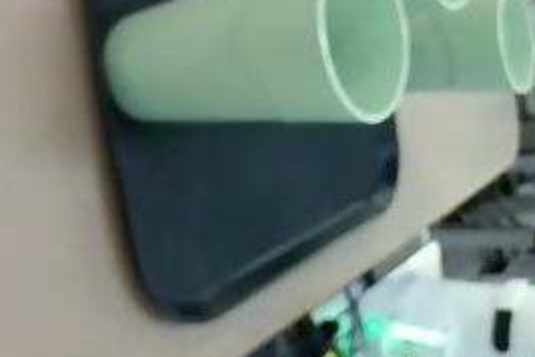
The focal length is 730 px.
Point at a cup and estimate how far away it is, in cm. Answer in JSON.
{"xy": [301, 41], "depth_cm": 32.1}
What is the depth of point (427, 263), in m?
1.033
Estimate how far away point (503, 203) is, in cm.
253.5
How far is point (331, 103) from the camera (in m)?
0.335
